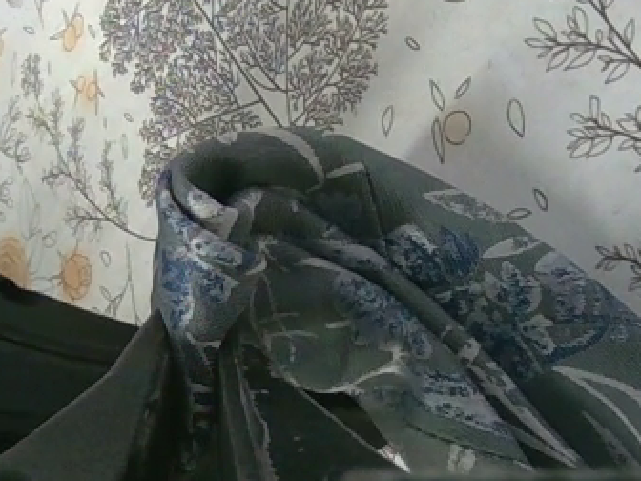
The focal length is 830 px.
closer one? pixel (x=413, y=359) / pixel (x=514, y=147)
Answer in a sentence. I'd say pixel (x=413, y=359).
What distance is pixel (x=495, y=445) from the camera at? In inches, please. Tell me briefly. About 5.4 in from the camera.
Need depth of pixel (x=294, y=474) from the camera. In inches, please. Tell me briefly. Roughly 3.0 in.
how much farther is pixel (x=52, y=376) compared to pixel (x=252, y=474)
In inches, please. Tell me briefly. Roughly 2.6 in farther from the camera.
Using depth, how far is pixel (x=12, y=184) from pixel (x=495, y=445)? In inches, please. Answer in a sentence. That's roughly 10.1 in.
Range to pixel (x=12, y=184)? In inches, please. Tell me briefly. Roughly 13.0 in.
